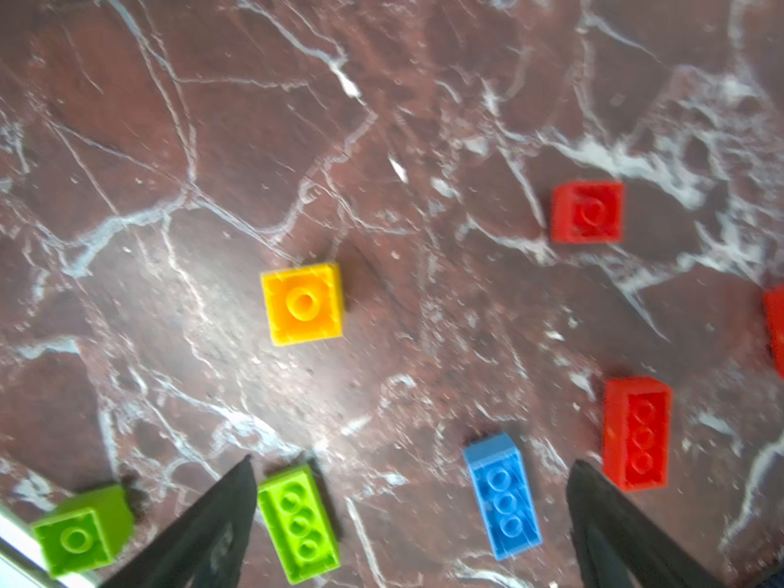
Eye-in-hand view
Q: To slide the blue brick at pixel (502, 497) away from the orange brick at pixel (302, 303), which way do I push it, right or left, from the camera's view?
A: Right.
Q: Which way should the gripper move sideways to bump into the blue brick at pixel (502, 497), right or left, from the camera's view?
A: Right.
